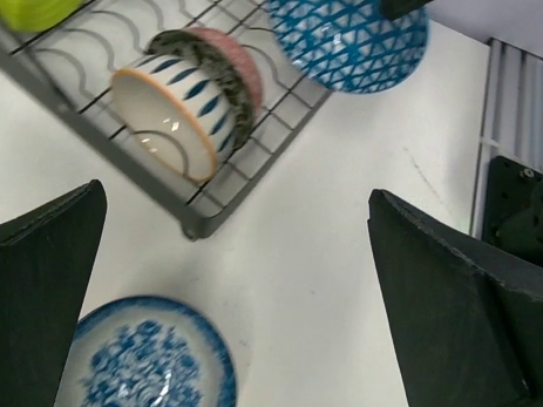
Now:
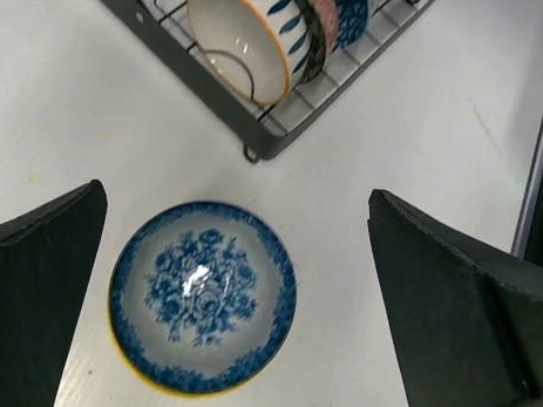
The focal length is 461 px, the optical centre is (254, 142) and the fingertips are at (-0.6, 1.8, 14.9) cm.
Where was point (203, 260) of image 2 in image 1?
[143, 354]
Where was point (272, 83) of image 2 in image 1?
[203, 161]
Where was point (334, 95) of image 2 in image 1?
[269, 162]
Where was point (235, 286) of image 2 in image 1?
[178, 378]
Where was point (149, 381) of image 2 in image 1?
out of view
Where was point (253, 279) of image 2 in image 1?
[196, 368]
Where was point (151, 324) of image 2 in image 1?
out of view
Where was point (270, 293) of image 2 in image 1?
[212, 383]
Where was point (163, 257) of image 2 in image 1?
[99, 356]
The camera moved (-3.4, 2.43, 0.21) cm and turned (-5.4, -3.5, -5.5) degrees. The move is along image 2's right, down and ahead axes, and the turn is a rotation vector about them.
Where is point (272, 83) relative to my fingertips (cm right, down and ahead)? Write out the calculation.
Same point in image 1: (203, 161)
Lens distortion: small
With the camera's turn undone = (203, 161) rotated by (5.4, 3.5, 5.5) degrees = (232, 114)
Disparity in x = 232 − 272 = -40 px
Pixels from centre = 232 − 254 = -22 px
Depth = (focal length × move right − pixels from centre × move ahead) / disparity = (461 × (-3.4) − (-22) × 0.21) / (-40) = (-1567.4 − (-4.62)) / (-40) = -1562.78 / (-40) = 39.1 cm
Right of the camera = (x − centre x) × depth / focal length = (272 − 254) × 39.1 / 461 = 1.5 cm
Down from the camera = (y − centre y) × depth / focal length = (83 − 142) × 39.1 / 461 = -5.0 cm
Offset = (right, down, depth) − fingertips = (1.5, -5.0, 39.1) − (-0.6, 1.8, 14.9) = (2.1, -6.8, 24.2) cm
Is that point where the fingertips would close? no
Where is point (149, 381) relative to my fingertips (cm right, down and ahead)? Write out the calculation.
Same point in image 1: out of view, so can't triangulate
Estimated depth ≈ 27.7 cm
Right of the camera ≈ -6.4 cm
Down from the camera ≈ 14.5 cm
Offset = (right, down, depth) − fingertips = (-6.4, 14.5, 27.7) − (-0.6, 1.8, 14.9) = (-5.8, 12.7, 12.8) cm
Is that point where the fingertips would close? no
